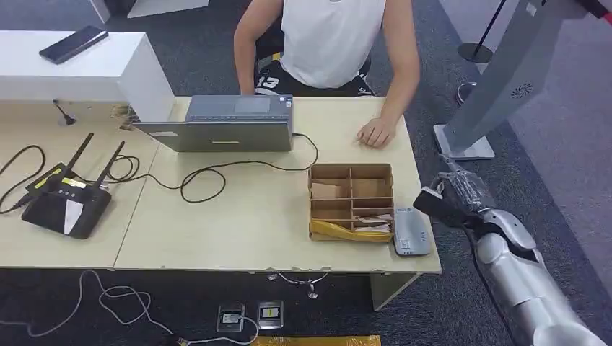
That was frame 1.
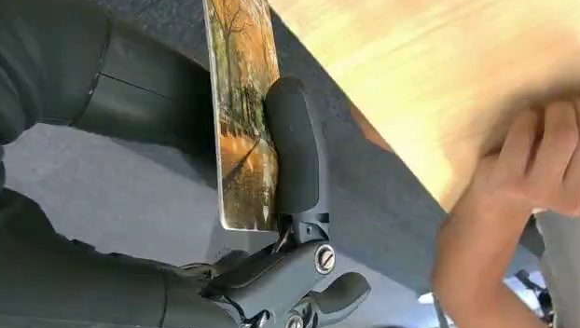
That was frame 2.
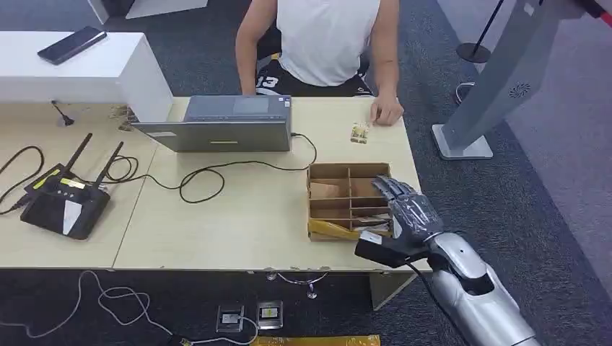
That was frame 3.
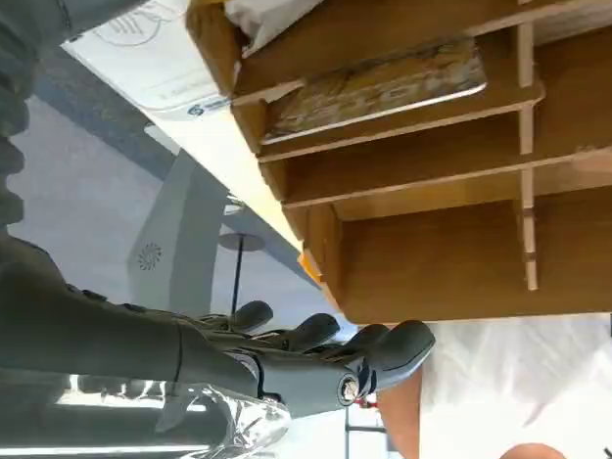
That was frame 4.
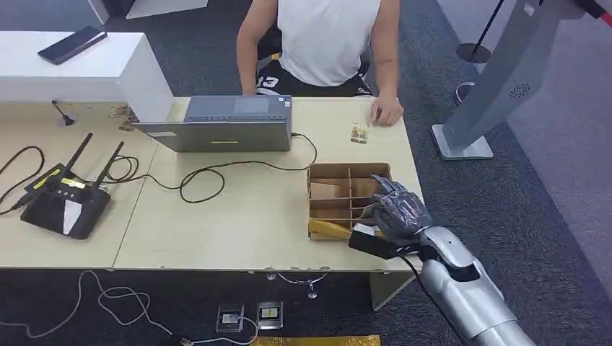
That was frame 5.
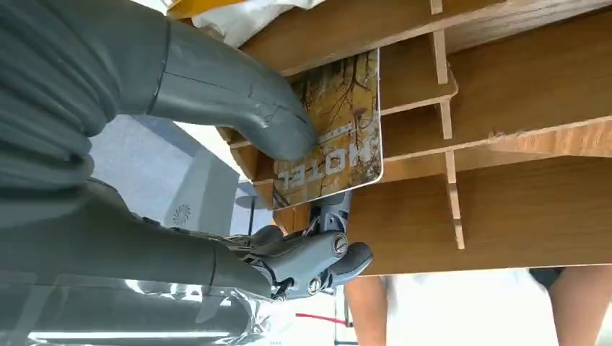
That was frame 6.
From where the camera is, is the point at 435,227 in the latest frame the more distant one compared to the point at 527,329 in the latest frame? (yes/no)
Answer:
No.
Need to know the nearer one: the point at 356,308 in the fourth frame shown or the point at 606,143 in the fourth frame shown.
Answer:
The point at 606,143 in the fourth frame shown.
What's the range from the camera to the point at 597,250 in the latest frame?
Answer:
6.2 inches.
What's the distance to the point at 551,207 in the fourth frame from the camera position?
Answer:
8.4 inches.
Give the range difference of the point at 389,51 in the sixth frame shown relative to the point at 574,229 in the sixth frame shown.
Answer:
-1.0 inches.
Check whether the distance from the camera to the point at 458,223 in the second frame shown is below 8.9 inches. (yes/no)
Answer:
No.
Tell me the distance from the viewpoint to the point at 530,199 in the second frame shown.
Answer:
11.9 inches.
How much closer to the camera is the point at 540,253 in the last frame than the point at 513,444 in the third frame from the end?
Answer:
21.0 inches.
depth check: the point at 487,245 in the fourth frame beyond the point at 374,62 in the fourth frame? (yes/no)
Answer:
Yes.
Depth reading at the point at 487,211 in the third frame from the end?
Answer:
8.9 inches.
